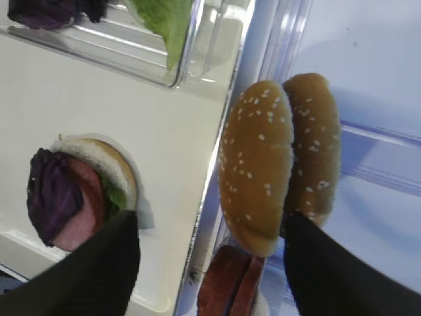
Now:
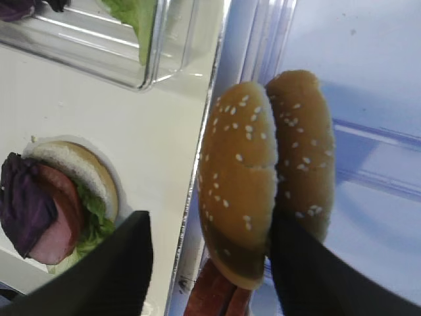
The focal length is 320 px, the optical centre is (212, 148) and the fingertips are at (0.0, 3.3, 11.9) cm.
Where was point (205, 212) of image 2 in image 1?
[228, 187]
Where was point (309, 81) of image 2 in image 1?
[319, 81]
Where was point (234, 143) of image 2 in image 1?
[257, 126]
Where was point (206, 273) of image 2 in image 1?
[220, 256]
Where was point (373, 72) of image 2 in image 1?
[373, 79]
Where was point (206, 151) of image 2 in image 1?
[231, 135]
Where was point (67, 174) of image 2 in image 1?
[92, 167]
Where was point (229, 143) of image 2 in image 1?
[253, 126]
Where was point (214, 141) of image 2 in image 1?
[238, 127]
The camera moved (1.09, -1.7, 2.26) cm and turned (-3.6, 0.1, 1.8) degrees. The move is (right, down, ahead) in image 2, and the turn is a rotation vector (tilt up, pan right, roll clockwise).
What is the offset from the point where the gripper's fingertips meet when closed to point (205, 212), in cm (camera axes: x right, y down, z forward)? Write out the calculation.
In image 1: (228, 187)
Lens distortion: small
With the camera's turn undone = (228, 187) rotated by (3.6, -0.1, -1.8) degrees = (228, 166)
Parallax in y = 166 - 212 = -46 px
Pixels from centre = 166 - 148 = 18 px
Depth = (focal length * move down - pixels from centre * move ahead) / parallax = (320 * (-1.7) - 18 * 2.26) / (-46) = (-544 - 40.68) / (-46) = -584.68 / (-46) = 12.7 cm
Right of the camera = (x - centre x) * depth / focal length = (205 - 212) * 12.7 / 320 = -0.3 cm
Down from the camera = (y - centre y) * depth / focal length = (212 - 148) * 12.7 / 320 = 2.5 cm
From the fingertips = (right, down, depth) - fingertips = (-0.3, 2.5, 12.7) - (0.0, 3.3, 11.9) = (-0.3, -0.8, 0.8) cm
Between the fingers? maybe
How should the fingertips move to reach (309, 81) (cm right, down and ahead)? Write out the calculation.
In image 1: (319, 81)
Lens distortion: small
With the camera's turn undone = (319, 81) rotated by (3.6, -0.1, -1.8) degrees = (318, 56)
Parallax in y = 56 - 81 = -25 px
Pixels from centre = 56 - 148 = -92 px
Depth = (focal length * move down - pixels from centre * move ahead) / parallax = (320 * (-1.7) - (-92) * 2.26) / (-25) = (-544 - (-207.92)) / (-25) = -336.08 / (-25) = 13.4 cm
Right of the camera = (x - centre x) * depth / focal length = (309 - 212) * 13.4 / 320 = 4.1 cm
Down from the camera = (y - centre y) * depth / focal length = (81 - 148) * 13.4 / 320 = -2.8 cm
From the fingertips = (right, down, depth) - fingertips = (4.1, -2.8, 13.4) - (0.0, 3.3, 11.9) = (4.1, -6.1, 1.5) cm
Between the fingers? no
